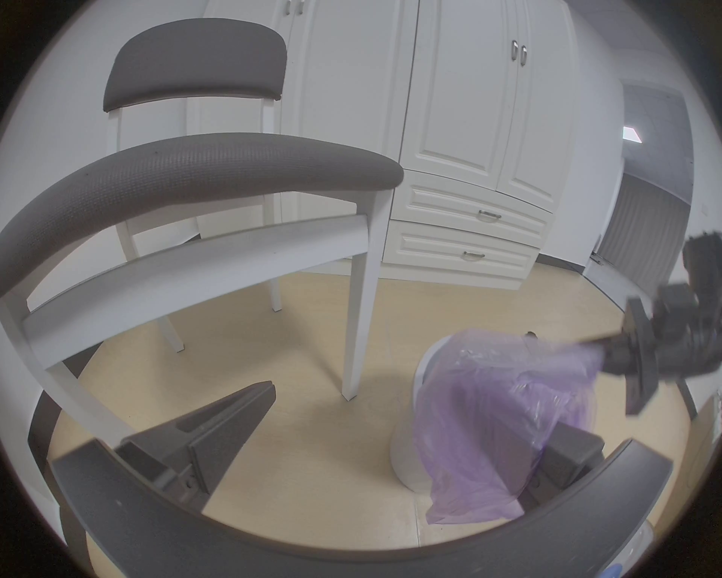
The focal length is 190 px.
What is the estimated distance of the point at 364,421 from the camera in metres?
0.365

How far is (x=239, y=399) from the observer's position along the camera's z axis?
0.067 metres

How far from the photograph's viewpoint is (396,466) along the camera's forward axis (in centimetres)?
26.6

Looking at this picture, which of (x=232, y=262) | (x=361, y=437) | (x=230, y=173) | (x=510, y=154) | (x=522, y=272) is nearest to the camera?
(x=230, y=173)

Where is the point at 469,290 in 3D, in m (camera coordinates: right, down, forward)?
(0.513, 0.003, 0.849)

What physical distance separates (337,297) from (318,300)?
2.79 inches

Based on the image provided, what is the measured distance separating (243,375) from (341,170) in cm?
49.7

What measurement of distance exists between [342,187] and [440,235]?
707 mm

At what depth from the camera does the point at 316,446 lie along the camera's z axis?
12.18 inches

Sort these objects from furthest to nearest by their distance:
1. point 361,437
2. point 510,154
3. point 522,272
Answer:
point 522,272 > point 510,154 > point 361,437

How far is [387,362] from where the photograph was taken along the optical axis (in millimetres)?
500

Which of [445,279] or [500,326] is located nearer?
[500,326]

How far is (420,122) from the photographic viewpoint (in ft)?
1.628

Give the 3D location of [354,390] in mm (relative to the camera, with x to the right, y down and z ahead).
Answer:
(-13, 211, 382)

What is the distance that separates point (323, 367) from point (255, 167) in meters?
0.467

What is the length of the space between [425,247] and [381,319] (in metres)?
0.354

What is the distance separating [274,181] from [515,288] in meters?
1.208

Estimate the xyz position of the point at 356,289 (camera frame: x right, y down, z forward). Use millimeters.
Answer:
(-5, 0, 240)

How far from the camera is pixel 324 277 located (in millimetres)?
818

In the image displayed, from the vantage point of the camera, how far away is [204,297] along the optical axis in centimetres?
10.6

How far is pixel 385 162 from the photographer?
0.135m

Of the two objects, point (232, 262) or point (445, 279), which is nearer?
point (232, 262)

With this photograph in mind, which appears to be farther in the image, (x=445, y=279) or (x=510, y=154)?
(x=445, y=279)
